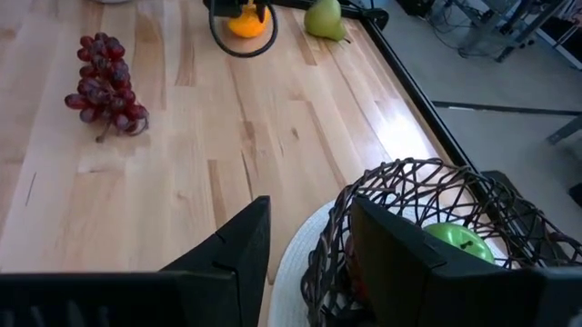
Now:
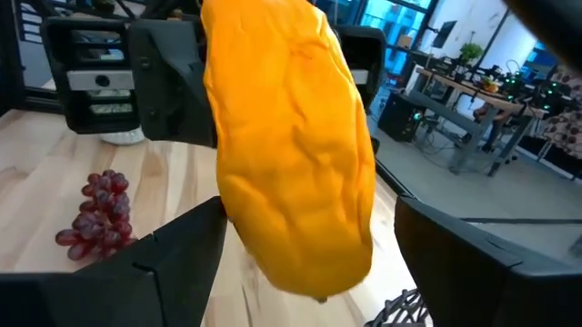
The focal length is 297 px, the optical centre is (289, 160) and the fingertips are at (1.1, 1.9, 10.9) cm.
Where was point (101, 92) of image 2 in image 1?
out of view
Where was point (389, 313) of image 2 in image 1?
[366, 179]
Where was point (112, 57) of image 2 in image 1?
out of view
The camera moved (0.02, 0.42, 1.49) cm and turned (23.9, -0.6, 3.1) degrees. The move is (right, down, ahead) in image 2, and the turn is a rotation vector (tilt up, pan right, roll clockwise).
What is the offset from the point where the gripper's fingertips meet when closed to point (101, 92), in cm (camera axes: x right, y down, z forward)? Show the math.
In image 1: out of view, so can't triangulate
Depth by eye ≈ 16.1 cm
Right of the camera ≈ -10.3 cm
Down from the camera ≈ -3.8 cm
From the fingertips = (right, down, depth) − fingertips = (-10.3, -3.8, 16.1) − (1.1, 1.9, 10.9) = (-11.4, -5.7, 5.2) cm
If I closed now, would that point be between the fingertips? no
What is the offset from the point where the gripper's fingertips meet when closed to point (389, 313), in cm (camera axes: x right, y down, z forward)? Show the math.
In image 1: (366, 179)
Lens distortion: small
Corrected for the turn = (366, 179) rotated by (-23.9, 0.6, -3.1) degrees = (384, 310)
Disparity in x = 384 − 389 = -5 px, too small to triangulate
Depth by eye ≈ 21.8 cm
Right of the camera ≈ 7.4 cm
Down from the camera ≈ 11.4 cm
From the fingertips = (right, down, depth) − fingertips = (7.4, 11.4, 21.8) − (1.1, 1.9, 10.9) = (6.3, 9.5, 10.9) cm
If I closed now, would that point be between the fingertips? no
